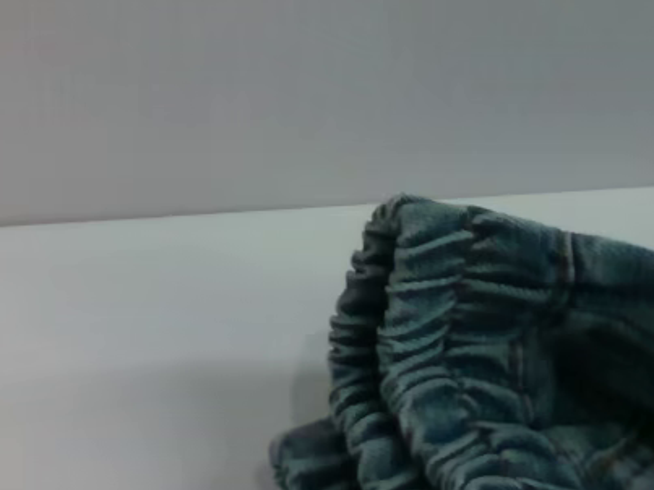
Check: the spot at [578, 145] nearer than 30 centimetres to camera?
No
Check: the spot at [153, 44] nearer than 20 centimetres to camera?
No
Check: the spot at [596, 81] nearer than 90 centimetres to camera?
Yes
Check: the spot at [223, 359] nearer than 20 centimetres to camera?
No
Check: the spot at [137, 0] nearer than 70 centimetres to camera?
Yes
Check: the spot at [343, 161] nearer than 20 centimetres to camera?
No
